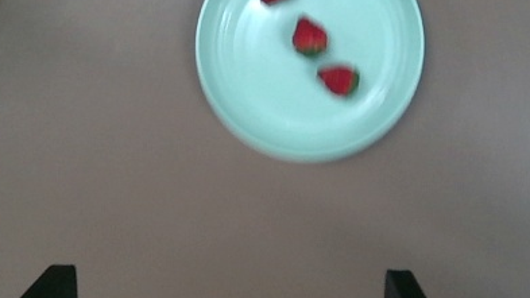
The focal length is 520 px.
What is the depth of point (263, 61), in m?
0.48
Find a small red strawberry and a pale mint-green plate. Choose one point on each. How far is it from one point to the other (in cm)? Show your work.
Small red strawberry: pixel (339, 78), depth ≈ 45.1 cm
Pale mint-green plate: pixel (265, 89), depth ≈ 48.2 cm
Gap in the image plane ≈ 6.4 cm
Depth gap = 48.2 − 45.1 = 3.1 cm
Distance = √(gap in the image plane² + depth gap²) = √(6.4² + 3.1²) = 7.1 cm
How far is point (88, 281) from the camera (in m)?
0.52
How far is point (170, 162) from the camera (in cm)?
50.2
